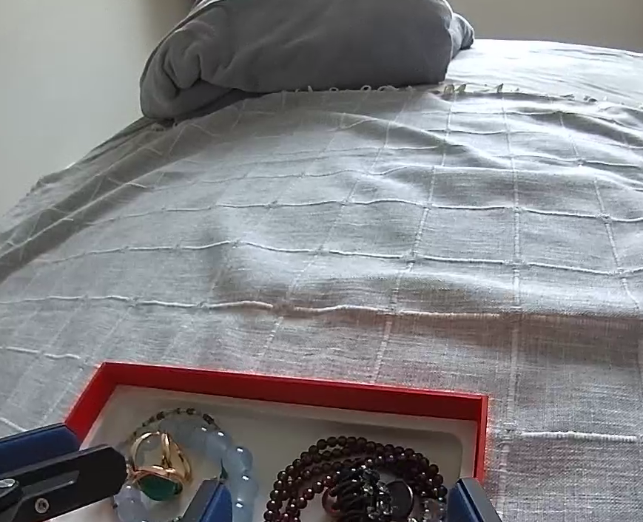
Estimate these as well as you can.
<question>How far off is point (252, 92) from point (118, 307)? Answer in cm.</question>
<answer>53.6 cm.</answer>
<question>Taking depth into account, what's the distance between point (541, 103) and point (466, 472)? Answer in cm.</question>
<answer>59.4 cm.</answer>
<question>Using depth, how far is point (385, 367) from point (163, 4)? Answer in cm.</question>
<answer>218.1 cm.</answer>
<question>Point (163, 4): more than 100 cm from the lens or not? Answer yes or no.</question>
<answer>Yes.</answer>
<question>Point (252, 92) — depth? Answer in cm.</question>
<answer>76.8 cm.</answer>
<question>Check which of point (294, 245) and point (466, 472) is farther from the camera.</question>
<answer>Point (294, 245).</answer>
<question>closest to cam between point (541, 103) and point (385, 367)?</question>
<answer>Point (385, 367).</answer>
